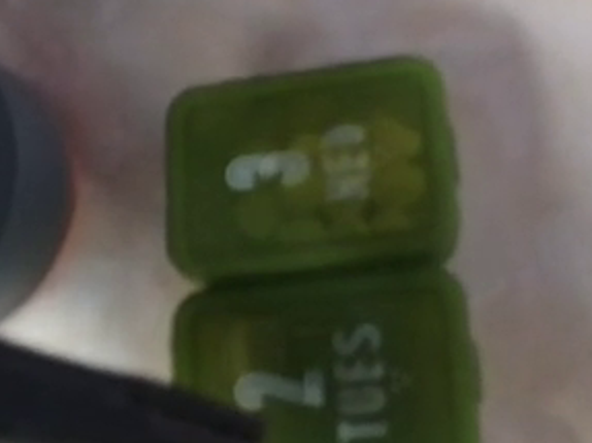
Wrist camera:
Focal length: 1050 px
pixel 56,398 depth (from camera): 9.1 centimeters
pixel 159,248 depth (from camera): 17.4 centimeters
pixel 304,202 depth (from camera): 14.1 centimeters
pixel 15,21 depth (from camera): 19.1 centimeters
pixel 135,207 depth (from camera): 17.7 centimeters
pixel 242,341 depth (from camera): 13.9 centimeters
depth of pixel 7,295: 17.2 centimeters
3D dist pixel 159,248 to pixel 7,295: 2.7 centimeters
